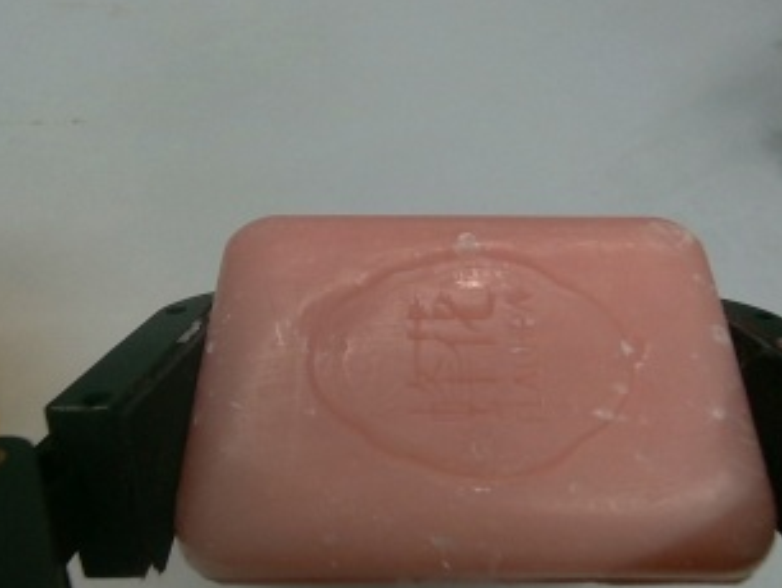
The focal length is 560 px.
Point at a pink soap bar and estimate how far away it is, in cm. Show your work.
Location: (474, 420)
Opposite edges: (198, 400), (744, 400)
Span in pixels = 744 - 198 = 546 px
Physical span ≈ 7.4 cm
Depth = focal length · physical span / span in pixels = 560 · 7.4 / 546 = 7.6 cm
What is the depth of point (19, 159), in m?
0.195
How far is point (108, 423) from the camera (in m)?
0.062
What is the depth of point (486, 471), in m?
0.069
